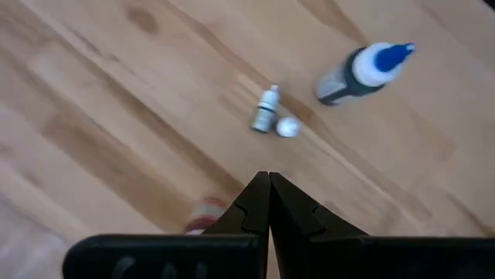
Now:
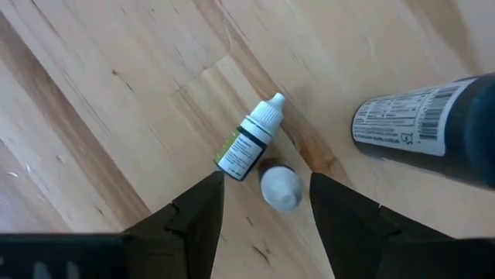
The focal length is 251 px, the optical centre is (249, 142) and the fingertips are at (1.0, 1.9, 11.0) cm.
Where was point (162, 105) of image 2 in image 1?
[213, 106]
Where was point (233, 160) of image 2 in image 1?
[261, 122]
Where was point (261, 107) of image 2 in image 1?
[266, 93]
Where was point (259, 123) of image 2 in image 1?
[268, 101]
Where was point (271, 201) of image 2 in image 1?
[287, 132]
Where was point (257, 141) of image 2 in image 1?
[270, 110]
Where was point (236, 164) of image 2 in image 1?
[263, 124]
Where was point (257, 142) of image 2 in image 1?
[270, 110]
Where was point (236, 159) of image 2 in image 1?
[262, 121]
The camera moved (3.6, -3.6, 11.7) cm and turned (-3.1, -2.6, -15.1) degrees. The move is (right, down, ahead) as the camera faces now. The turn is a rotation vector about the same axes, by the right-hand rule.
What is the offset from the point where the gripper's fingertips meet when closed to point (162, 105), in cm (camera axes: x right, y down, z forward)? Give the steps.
In image 1: (213, 106)
Lens distortion: small
Corrected for the turn = (213, 106) rotated by (3.1, 2.6, 15.1) degrees = (237, 86)
Disparity in x = 237 - 162 = 75 px
Pixels from centre = 237 - 249 = -12 px
Depth = (focal length * move right - pixels from centre * move ahead) / disparity = (251 * 3.6 - (-12) * 11.7) / 75 = (903.6 - (-140.4)) / 75 = 1044 / 75 = 13.9 cm
Right of the camera = (x - centre x) * depth / focal length = (162 - 249) * 13.9 / 251 = -4.8 cm
Down from the camera = (y - centre y) * depth / focal length = (105 - 142) * 13.9 / 251 = -2.0 cm
Offset = (right, down, depth) - fingertips = (-4.8, -2.0, 13.9) - (1.0, 1.9, 11.0) = (-5.8, -3.9, 2.9) cm
Would the fingertips close on that exact spot? no
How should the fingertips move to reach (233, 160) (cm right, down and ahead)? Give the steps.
In image 1: (261, 122)
Lens distortion: small
Corrected for the turn = (261, 122) rotated by (3.1, 2.6, 15.1) degrees = (279, 114)
Disparity in x = 279 - 233 = 46 px
Pixels from centre = 279 - 249 = 30 px
Depth = (focal length * move right - pixels from centre * move ahead) / disparity = (251 * 3.6 - 30 * 11.7) / 46 = (903.6 - 351) / 46 = 552.6 / 46 = 12.0 cm
Right of the camera = (x - centre x) * depth / focal length = (233 - 249) * 12.0 / 251 = -0.8 cm
Down from the camera = (y - centre y) * depth / focal length = (160 - 142) * 12.0 / 251 = 0.9 cm
Offset = (right, down, depth) - fingertips = (-0.8, 0.9, 12.0) - (1.0, 1.9, 11.0) = (-1.8, -1.0, 1.0) cm
Would the fingertips close on that exact spot? maybe
